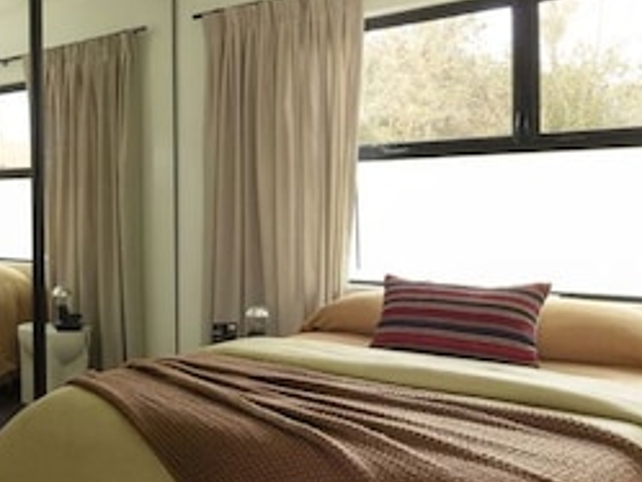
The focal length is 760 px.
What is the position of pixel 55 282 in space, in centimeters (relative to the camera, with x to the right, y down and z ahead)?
(-129, 21, 354)

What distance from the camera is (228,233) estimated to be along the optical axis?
13.2ft

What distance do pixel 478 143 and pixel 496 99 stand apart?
202 mm

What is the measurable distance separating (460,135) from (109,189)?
174 centimetres

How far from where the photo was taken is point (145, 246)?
4226mm

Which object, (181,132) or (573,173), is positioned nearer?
(573,173)

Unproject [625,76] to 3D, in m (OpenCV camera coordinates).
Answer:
(1.14, -0.65, 3.31)

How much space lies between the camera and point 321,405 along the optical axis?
2.04 m

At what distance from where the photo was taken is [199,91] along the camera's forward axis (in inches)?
163

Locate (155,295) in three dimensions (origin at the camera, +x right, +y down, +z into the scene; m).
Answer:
(-0.95, 0.31, 4.27)

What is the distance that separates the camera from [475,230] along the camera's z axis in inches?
143

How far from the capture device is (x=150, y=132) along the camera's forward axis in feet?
13.8

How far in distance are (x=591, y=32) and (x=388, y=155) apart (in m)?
0.96

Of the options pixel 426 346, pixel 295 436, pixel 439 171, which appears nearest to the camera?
pixel 295 436

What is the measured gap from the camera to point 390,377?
245cm

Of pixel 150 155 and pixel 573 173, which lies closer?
pixel 573 173

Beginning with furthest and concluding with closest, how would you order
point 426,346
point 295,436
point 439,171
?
point 439,171 → point 426,346 → point 295,436

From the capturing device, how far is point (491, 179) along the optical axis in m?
3.58

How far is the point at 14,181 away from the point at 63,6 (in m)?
0.94

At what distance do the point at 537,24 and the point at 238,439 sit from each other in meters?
2.39

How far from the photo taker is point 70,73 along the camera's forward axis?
3.61 meters

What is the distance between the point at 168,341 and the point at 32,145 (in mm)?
1476

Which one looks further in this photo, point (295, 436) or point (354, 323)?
point (354, 323)
